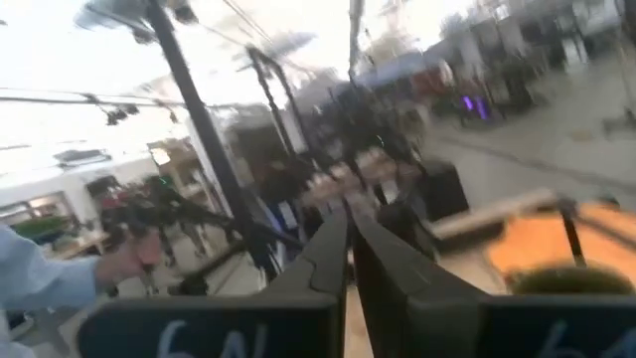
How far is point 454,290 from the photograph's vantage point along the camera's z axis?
0.06 metres

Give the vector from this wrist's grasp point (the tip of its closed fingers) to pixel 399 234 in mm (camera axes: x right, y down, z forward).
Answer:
(185, 111, 657)

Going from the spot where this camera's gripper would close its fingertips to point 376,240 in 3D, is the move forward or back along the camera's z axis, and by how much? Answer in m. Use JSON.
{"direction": "back", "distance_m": 0.024}

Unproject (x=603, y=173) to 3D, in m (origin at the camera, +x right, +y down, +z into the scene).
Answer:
(2.275, -0.047, 2.546)

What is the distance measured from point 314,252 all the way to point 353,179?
6.894ft

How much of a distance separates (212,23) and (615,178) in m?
3.53

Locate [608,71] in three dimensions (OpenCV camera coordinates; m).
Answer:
(3.636, -1.351, 4.005)

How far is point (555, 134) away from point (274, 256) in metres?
3.94

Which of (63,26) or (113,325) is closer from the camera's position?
(113,325)

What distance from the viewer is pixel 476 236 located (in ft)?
2.54

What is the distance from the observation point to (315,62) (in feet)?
13.28

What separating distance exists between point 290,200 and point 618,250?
74.47 inches

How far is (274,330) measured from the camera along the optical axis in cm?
3.5

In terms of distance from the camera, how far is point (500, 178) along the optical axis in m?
3.16

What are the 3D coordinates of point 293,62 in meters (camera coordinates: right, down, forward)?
(-0.289, -1.429, 3.945)

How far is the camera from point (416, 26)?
3.96 metres

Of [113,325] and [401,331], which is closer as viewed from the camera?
[113,325]

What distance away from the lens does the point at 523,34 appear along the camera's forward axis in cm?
393.7

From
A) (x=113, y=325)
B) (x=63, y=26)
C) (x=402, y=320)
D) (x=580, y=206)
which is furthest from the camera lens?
(x=63, y=26)

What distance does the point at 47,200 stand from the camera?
3061 millimetres

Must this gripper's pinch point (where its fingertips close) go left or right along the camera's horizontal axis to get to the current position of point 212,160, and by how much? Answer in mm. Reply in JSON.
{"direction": "left", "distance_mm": 267}

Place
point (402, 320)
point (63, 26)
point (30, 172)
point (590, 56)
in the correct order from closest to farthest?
point (402, 320), point (63, 26), point (30, 172), point (590, 56)

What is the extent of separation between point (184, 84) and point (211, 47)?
2.68 m

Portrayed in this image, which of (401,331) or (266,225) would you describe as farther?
(266,225)

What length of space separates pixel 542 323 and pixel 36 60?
3120 mm

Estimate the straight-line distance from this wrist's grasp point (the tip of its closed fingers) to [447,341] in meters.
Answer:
0.06

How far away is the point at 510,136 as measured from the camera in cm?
399.2
